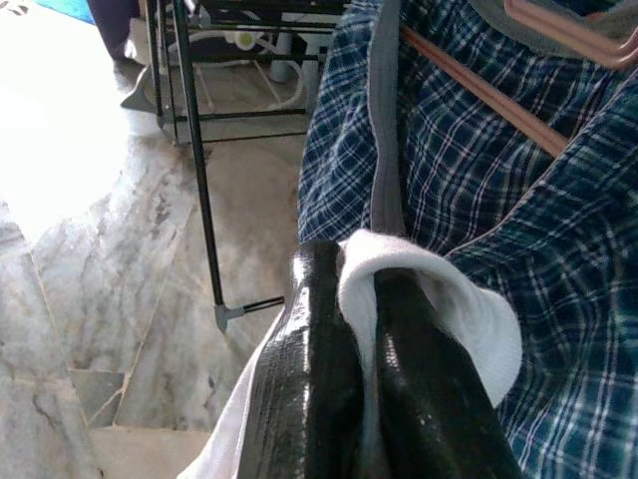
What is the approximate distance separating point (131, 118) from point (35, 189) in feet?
1.275

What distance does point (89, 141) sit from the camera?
1.167 m

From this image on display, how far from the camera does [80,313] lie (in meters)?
0.813

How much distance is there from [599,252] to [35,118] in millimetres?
1454

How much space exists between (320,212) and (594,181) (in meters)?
0.193

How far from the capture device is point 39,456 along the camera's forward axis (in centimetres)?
64.2

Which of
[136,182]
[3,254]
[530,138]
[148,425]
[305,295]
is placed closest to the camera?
[305,295]

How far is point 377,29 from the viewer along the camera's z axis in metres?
0.234

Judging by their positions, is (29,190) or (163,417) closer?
(163,417)

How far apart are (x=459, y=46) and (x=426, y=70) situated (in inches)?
0.96

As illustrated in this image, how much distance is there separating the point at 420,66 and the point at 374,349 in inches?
8.84

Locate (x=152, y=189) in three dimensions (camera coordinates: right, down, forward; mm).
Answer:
(-453, -134, 1080)

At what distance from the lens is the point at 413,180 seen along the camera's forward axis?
0.258 meters

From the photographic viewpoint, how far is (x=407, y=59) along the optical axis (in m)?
0.248

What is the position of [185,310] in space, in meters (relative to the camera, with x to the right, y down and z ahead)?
(-0.287, 0.152, 0.856)

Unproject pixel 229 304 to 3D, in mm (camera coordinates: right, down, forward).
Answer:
(-201, 143, 885)

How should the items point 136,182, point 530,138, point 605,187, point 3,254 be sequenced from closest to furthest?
1. point 605,187
2. point 530,138
3. point 3,254
4. point 136,182

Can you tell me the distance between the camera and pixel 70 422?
0.682 m

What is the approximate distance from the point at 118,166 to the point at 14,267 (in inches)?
15.01

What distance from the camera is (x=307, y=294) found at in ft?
0.227

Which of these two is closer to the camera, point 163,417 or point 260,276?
point 163,417

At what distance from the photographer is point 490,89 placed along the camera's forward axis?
207 millimetres

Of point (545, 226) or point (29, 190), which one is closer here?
point (545, 226)
